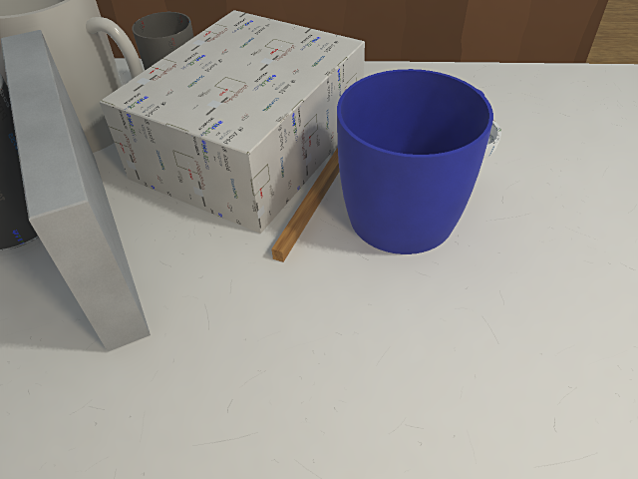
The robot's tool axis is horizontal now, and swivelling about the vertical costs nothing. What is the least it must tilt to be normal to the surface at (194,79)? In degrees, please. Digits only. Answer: 90
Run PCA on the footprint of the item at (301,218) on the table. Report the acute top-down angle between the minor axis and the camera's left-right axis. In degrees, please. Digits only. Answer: 25
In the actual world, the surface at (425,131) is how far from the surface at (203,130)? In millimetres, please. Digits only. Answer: 156
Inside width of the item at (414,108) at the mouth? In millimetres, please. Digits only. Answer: 90
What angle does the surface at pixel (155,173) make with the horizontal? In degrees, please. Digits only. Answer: 90
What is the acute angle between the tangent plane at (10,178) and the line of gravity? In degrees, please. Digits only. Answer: 0
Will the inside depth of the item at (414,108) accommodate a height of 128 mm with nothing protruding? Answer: no
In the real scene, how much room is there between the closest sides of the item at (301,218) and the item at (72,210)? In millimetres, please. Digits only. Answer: 91
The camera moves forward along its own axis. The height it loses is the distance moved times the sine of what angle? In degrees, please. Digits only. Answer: 47
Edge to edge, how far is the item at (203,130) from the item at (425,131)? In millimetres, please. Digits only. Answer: 34
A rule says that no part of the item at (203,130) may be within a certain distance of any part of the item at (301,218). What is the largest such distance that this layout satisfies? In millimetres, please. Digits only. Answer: 5
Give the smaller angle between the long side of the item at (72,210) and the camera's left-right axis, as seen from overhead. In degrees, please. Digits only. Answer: 64
